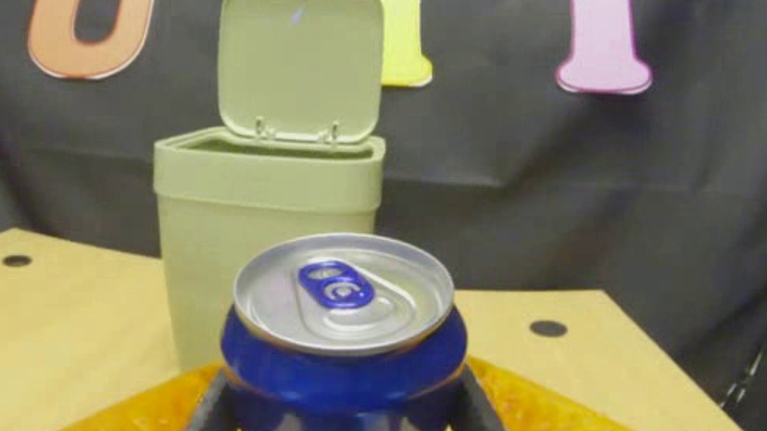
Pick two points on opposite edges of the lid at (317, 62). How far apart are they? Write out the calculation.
Physical span ≈ 19.3 cm
Edge pixels: (218, 61), (380, 64)
Span in pixels = √((380 - 218)² + (64 - 61)²) = 162 px
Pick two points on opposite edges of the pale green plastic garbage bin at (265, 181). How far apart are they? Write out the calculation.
Physical span ≈ 19.6 cm
Edge pixels: (154, 176), (381, 176)
Span in pixels = 381 - 154 = 227 px
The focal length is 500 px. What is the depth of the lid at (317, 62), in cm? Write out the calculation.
Distance from the camera = focal length · physical span / span in pixels = 500 · 19.3 / 162 = 59.6 cm
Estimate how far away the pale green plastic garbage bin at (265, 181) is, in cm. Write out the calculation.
Distance from the camera = focal length · physical span / span in pixels = 500 · 19.6 / 227 = 43.2 cm
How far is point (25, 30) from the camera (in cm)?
84.7
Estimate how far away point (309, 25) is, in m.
0.559
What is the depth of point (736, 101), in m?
0.679
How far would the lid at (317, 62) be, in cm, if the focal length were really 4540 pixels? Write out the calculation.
Distance from the camera = focal length · physical span / span in pixels = 4540 · 19.3 / 162 = 540.9 cm
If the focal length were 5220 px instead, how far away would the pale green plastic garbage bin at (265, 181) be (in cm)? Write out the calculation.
Distance from the camera = focal length · physical span / span in pixels = 5220 · 19.6 / 227 = 450.7 cm
